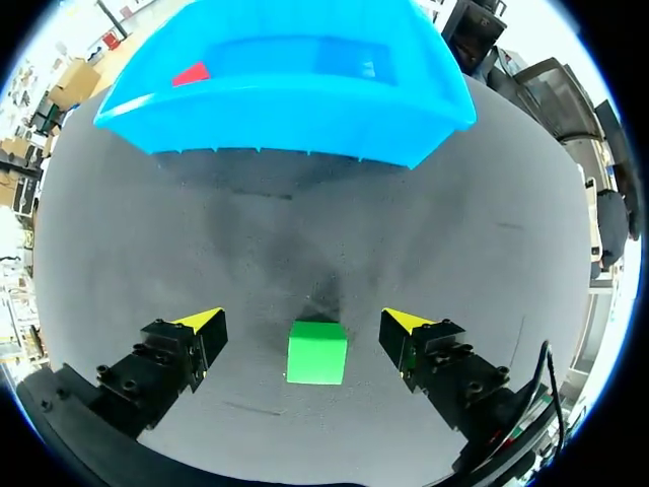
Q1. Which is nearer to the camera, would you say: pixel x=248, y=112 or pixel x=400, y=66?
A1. In the comparison between pixel x=248, y=112 and pixel x=400, y=66, the closer to the camera is pixel x=248, y=112.

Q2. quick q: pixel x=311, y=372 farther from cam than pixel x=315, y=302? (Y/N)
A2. N

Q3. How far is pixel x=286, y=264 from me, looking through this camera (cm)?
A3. The range from the camera to pixel x=286, y=264 is 12.7 centimeters.

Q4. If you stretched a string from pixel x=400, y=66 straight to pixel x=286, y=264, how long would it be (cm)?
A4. Measured in 3D, the distance from pixel x=400, y=66 to pixel x=286, y=264 is 18.3 centimeters.

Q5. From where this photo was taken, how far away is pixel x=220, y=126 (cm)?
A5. From where the picture was taken, pixel x=220, y=126 is about 10.5 centimeters away.

